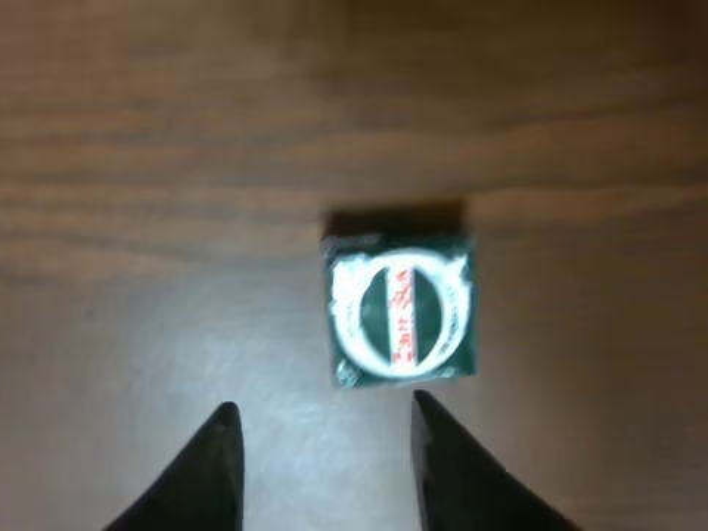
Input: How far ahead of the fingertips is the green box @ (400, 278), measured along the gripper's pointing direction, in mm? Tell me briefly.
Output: 103 mm or so.
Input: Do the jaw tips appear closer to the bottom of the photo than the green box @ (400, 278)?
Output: Yes.
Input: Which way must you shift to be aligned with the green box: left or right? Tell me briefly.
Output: From what I can see, right.
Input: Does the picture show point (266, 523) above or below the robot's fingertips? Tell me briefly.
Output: Point (266, 523) appears below the robot's fingertips in the picture.
